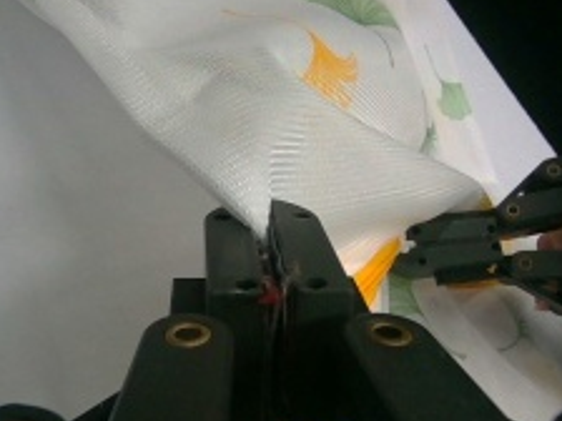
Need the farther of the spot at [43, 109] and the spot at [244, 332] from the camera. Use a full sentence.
Between the spot at [43, 109] and the spot at [244, 332], the more distant from the lens is the spot at [43, 109].

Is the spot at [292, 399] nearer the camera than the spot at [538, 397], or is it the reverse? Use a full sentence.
Of the spot at [292, 399] and the spot at [538, 397], the camera is closer to the spot at [292, 399].

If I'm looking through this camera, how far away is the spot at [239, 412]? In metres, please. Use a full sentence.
The spot at [239, 412] lies at roughly 0.084 m from the camera.

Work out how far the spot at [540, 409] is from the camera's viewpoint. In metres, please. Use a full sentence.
Measured from the camera, the spot at [540, 409] is 0.315 m away.

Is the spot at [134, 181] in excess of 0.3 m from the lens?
no

